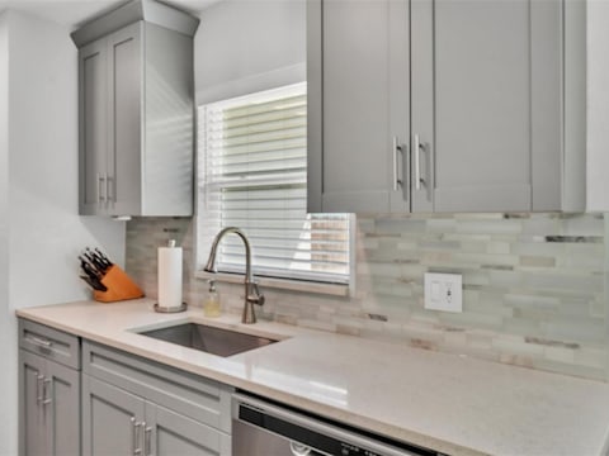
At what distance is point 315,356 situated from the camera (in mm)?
1708

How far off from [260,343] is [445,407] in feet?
3.25

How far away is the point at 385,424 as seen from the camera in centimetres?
116

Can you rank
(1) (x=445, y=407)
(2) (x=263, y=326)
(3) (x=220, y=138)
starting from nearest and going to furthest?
1. (1) (x=445, y=407)
2. (2) (x=263, y=326)
3. (3) (x=220, y=138)

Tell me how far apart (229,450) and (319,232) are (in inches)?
39.3

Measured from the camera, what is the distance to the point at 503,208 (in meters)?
1.34

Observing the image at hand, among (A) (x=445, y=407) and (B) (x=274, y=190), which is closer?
(A) (x=445, y=407)

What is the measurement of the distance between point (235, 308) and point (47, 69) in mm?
1626

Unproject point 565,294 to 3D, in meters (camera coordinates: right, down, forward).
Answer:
(0.76, 0.19, 1.56)

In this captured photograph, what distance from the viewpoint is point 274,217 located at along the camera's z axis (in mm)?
2371

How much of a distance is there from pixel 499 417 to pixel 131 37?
7.41 feet

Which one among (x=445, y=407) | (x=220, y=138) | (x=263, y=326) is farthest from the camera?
(x=220, y=138)

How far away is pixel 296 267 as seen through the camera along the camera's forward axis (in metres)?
2.29

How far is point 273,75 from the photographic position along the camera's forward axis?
226cm

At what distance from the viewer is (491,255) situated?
169 centimetres

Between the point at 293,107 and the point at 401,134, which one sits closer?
the point at 401,134

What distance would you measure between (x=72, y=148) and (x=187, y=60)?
817 mm

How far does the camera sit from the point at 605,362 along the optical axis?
4.93 ft

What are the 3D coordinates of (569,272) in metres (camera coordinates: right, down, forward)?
(0.76, 0.13, 1.55)

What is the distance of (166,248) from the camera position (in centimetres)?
248

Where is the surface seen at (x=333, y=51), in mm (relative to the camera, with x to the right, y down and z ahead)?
(89, -566, 1652)

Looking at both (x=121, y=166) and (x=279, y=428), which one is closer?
(x=279, y=428)

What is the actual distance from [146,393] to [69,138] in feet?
5.34
